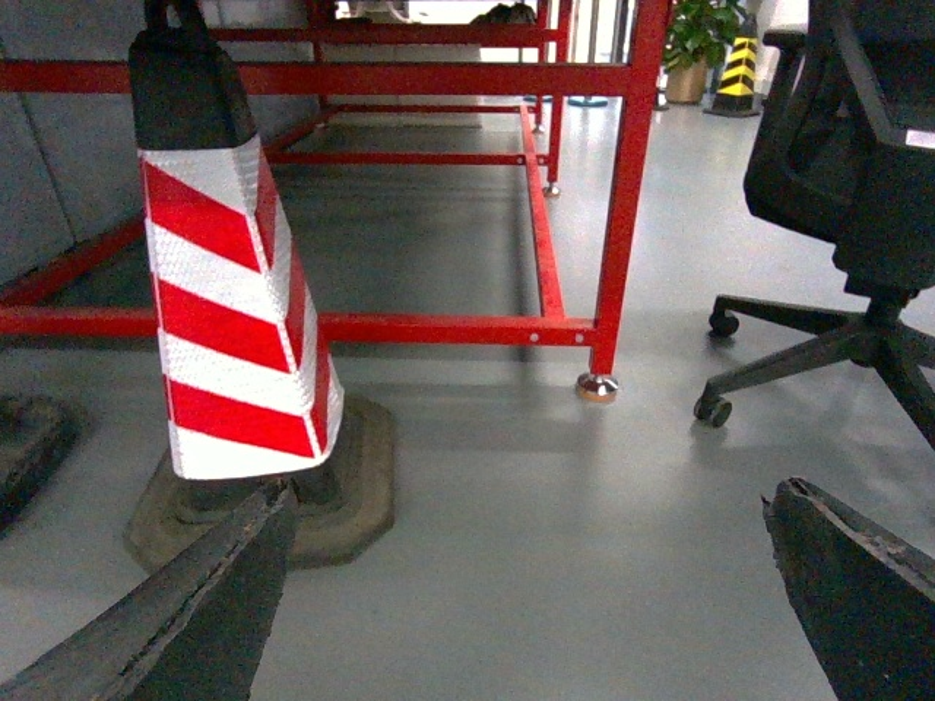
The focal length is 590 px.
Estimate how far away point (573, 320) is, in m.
1.053
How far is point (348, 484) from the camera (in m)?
0.854
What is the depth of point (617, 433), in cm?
101.8
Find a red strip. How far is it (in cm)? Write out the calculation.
Position in the image: (196, 218)
Endpoints: (189, 240), (212, 199)
Size in pixels = sqrt((212 - 189)**2 + (240 - 199)**2) = 47 px
Actual size ~ 5.3 cm
Depth = focal length * actual size / size in pixels = 590 * 5.3 / 47 = 66.5 cm
